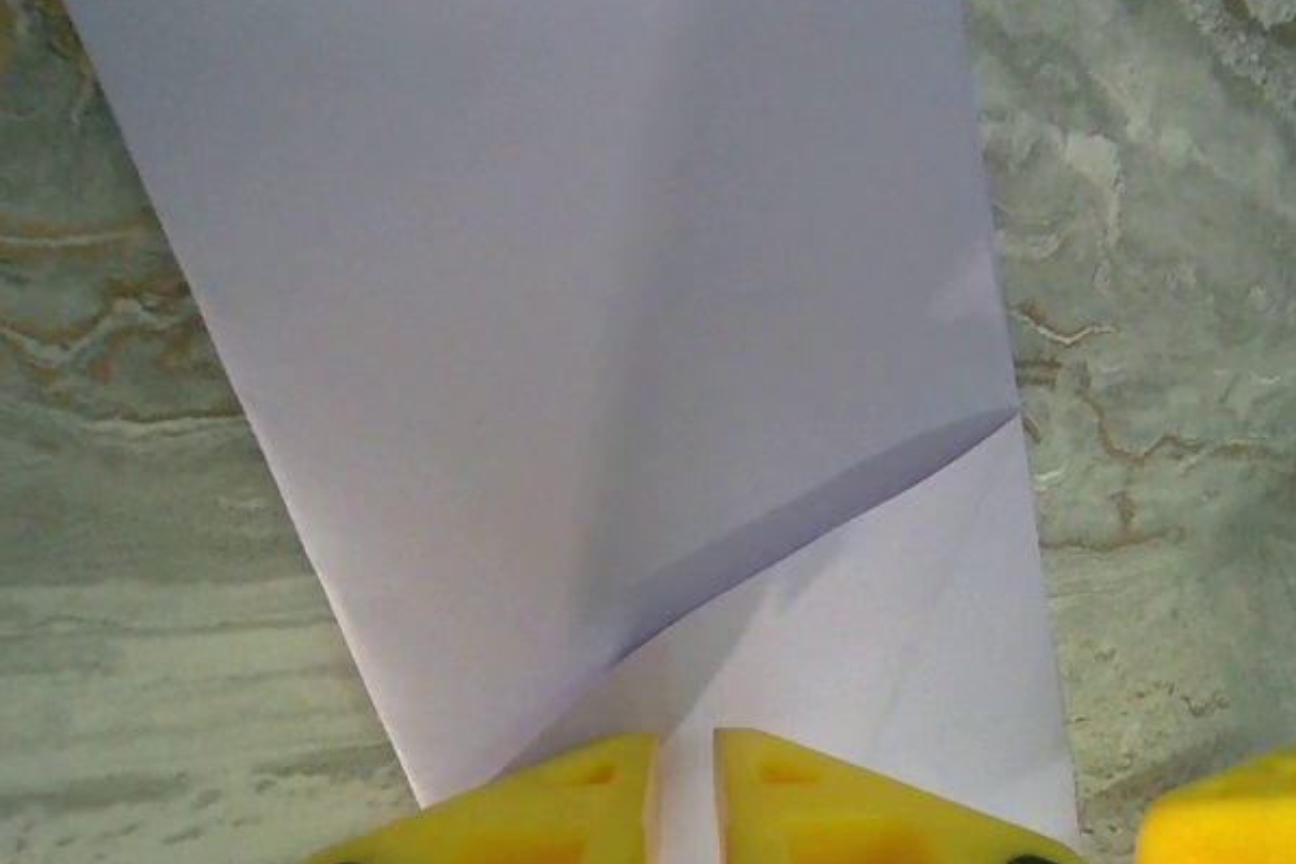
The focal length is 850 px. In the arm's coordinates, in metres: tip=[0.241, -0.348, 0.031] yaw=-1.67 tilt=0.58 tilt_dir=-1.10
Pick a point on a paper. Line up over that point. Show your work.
Paper: pixel (584, 239)
Spot straight below the gripper: (628, 725)
Error right in the picture ≈ -0.005 m
Error up in the picture ≈ 0.058 m
Picture right, in the arm's axes = (cos(yaw), sin(yaw)) = (cos(-1.67), sin(-1.67)) = (-0.099, -0.995)
Picture up, in the arm's axes = (-sin(yaw), cos(yaw)) = (0.995, -0.099)
Move = error right * picture right + error up * picture up = -0.005 * (-0.099, -0.995) + 0.058 * (0.995, -0.099) = (0.058, -0.001) m
Goal = tip + move = (0.241, -0.348) + (0.058, -0.001) = (0.299, -0.349) m
Length of the move = sqrt(0.058^2 + (-0.001)^2) = 0.058 m
Lined up already (within 0.02 m)? 0.058 >= 0.02, so no
